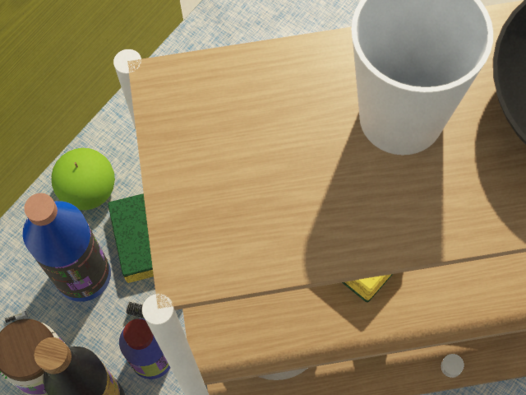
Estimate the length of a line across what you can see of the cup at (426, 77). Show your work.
Physical size ≈ 7.3 cm
Opposite edges: (356, 77), (475, 77)
Size in pixels = 475 - 356 = 119 px
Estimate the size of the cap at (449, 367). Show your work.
Physical size ≈ 2.6 cm
Opposite edges: (444, 374), (460, 357)
Size in pixels = √((460 - 444)² + (374 - 357)²) = 23 px
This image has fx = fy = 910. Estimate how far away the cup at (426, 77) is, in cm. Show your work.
Depth = focal length · physical size / size in pixels = 910 · 7.3 / 119 = 55.8 cm
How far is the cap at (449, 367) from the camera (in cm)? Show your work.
Depth = focal length · physical size / size in pixels = 910 · 2.6 / 23 = 102.9 cm
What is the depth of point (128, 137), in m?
1.168
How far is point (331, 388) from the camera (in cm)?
102.6
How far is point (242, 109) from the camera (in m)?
0.637
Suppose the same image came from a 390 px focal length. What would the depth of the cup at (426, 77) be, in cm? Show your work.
Depth = focal length · physical size / size in pixels = 390 · 7.3 / 119 = 23.9 cm
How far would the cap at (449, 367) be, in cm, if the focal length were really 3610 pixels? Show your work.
Depth = focal length · physical size / size in pixels = 3610 · 2.6 / 23 = 408.1 cm
